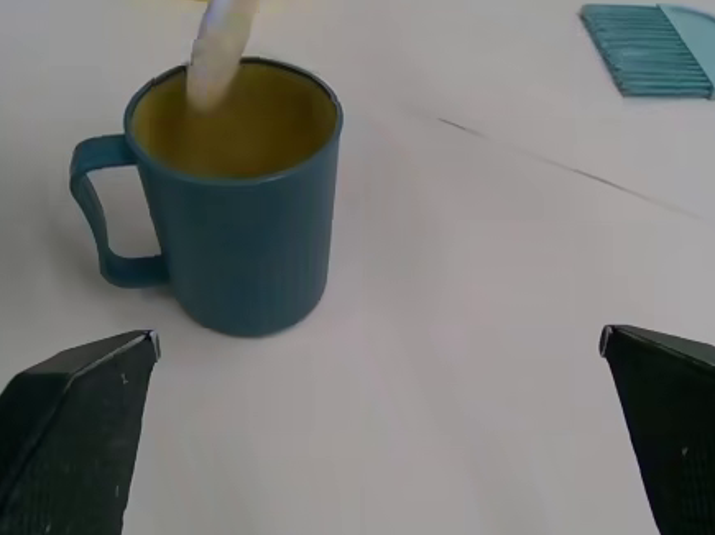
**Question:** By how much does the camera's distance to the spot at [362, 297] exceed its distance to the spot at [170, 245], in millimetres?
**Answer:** around 45 millimetres

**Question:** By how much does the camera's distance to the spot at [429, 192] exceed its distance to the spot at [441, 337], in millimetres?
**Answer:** around 66 millimetres

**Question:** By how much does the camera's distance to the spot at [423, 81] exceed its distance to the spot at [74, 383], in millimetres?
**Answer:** around 347 millimetres

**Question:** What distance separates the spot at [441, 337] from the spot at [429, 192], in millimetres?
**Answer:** around 96 millimetres

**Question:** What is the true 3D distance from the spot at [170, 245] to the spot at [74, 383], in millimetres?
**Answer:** around 181 millimetres

